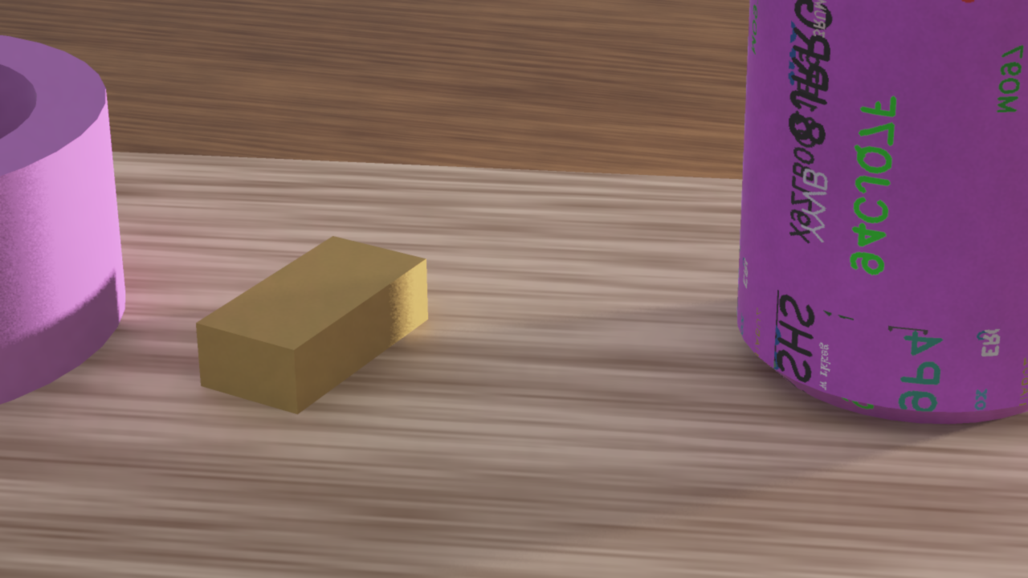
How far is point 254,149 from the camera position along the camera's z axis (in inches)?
55.05

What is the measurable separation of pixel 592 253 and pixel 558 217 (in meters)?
0.022

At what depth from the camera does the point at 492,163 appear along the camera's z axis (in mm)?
1375

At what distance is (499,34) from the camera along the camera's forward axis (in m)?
1.598

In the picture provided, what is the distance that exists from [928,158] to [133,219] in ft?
0.679

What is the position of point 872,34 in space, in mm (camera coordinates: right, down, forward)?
(65, -46, 390)

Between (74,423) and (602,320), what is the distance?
115mm

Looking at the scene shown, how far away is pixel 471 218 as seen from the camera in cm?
51.7

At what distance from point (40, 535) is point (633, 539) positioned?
107 millimetres

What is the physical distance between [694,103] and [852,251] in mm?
1065

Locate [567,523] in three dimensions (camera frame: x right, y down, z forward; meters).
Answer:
(0.010, 0.043, 0.394)

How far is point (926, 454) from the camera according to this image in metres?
0.415

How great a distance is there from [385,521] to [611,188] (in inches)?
6.34

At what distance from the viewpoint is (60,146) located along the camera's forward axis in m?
0.432

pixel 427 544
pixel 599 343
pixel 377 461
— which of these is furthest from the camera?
pixel 599 343

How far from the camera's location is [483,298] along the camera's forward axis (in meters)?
0.478

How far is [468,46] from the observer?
5.170ft

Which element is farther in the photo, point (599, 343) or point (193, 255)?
point (193, 255)

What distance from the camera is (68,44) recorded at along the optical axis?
1.586 metres

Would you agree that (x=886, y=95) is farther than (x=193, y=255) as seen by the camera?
No

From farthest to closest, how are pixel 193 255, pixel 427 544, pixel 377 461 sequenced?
1. pixel 193 255
2. pixel 377 461
3. pixel 427 544

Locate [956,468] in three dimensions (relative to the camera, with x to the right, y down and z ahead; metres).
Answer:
(0.084, 0.034, 0.410)

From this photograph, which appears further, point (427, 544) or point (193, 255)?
point (193, 255)
